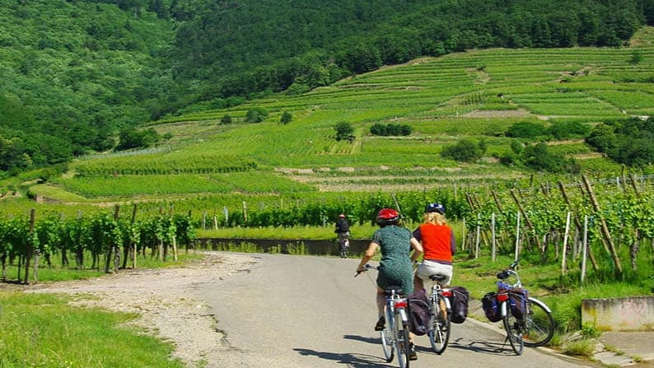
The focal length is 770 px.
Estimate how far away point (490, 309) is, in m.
10.070
